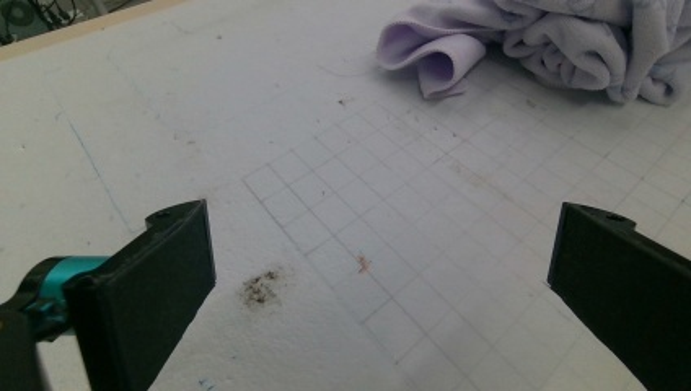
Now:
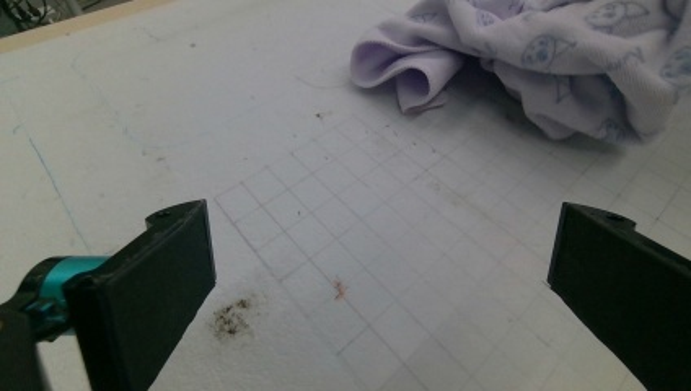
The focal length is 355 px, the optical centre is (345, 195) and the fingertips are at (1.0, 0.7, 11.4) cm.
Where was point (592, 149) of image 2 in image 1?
[614, 134]
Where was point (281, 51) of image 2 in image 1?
[304, 42]
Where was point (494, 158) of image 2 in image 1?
[515, 142]
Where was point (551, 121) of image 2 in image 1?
[573, 107]
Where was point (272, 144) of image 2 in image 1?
[297, 128]
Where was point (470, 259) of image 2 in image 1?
[490, 237]
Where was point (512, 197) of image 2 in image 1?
[533, 179]
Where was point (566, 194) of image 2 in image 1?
[587, 177]
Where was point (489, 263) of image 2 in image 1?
[510, 241]
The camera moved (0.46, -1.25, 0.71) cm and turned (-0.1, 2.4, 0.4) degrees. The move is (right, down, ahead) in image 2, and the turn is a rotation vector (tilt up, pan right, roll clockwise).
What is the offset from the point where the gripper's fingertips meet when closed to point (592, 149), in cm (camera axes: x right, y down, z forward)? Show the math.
In image 1: (614, 134)
Lens distortion: small
With the camera's turn undone = (614, 134) rotated by (0.1, -2.4, -0.4) degrees = (591, 133)
Disparity in y = 133 - 149 = -16 px
Pixels from centre = 133 - 195 = -62 px
Depth = (focal length * move down - pixels from centre * move ahead) / disparity = (355 * (-1.25) - (-62) * 0.71) / (-16) = (-443.75 - (-44.02)) / (-16) = -399.73 / (-16) = 25.0 cm
Right of the camera ~ 17.6 cm
Down from the camera ~ -3.3 cm
Offset = (right, down, depth) - fingertips = (17.6, -3.3, 25.0) - (1.0, 0.7, 11.4) = (16.6, -4.0, 13.6) cm
Between the fingers? no
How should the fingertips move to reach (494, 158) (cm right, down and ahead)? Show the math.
In image 1: (515, 142)
Lens distortion: small
With the camera's turn undone = (515, 142) rotated by (0.1, -2.4, -0.4) degrees = (497, 141)
Disparity in y = 141 - 158 = -17 px
Pixels from centre = 141 - 195 = -54 px
Depth = (focal length * move down - pixels from centre * move ahead) / disparity = (355 * (-1.25) - (-54) * 0.71) / (-17) = (-443.75 - (-38.34)) / (-17) = -405.41 / (-17) = 23.8 cm
Right of the camera = (x - centre x) * depth / focal length = (494 - 345) * 23.8 / 355 = 10.0 cm
Down from the camera = (y - centre y) * depth / focal length = (158 - 195) * 23.8 / 355 = -2.5 cm
Offset = (right, down, depth) - fingertips = (10.0, -2.5, 23.8) - (1.0, 0.7, 11.4) = (9.0, -3.2, 12.4) cm
Between the fingers? no
